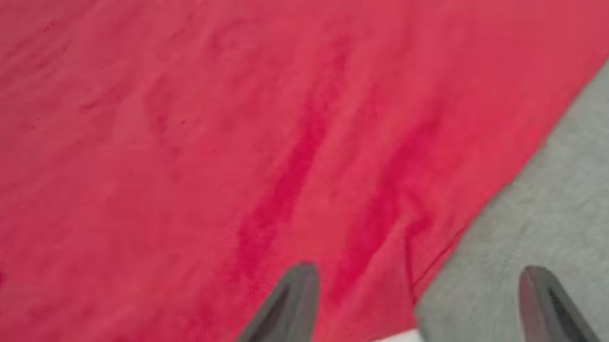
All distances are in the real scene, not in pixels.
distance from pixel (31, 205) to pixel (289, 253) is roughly 12 centimeters
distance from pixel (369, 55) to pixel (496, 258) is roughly 12 centimeters
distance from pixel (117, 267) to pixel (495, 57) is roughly 21 centimeters
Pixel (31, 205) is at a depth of 25 centimeters.
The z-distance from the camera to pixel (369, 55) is 27 centimeters.
